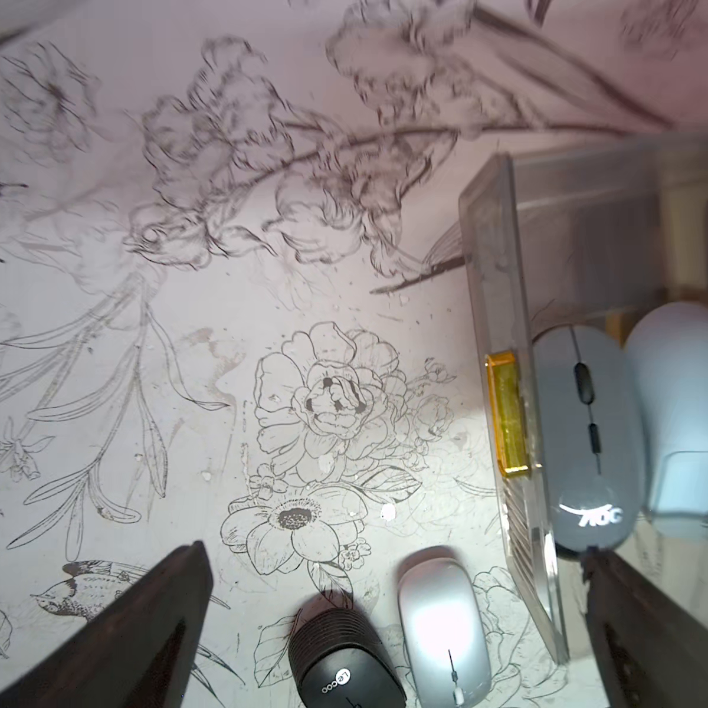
in-plane offset from the gripper axis to the silver mouse at pixel (x=445, y=640) (mm): 33 to the right, then 206 down
range to the silver mouse at pixel (x=445, y=640) (mm): 275
